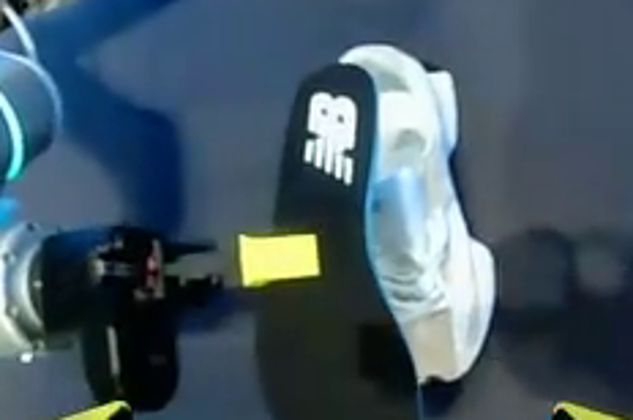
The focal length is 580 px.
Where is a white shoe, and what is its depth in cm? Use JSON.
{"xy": [432, 265], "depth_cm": 41.9}
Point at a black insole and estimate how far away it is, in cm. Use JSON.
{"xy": [334, 361], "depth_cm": 29.7}
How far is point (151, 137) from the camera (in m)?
0.68
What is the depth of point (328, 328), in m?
0.30
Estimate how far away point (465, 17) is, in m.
0.53
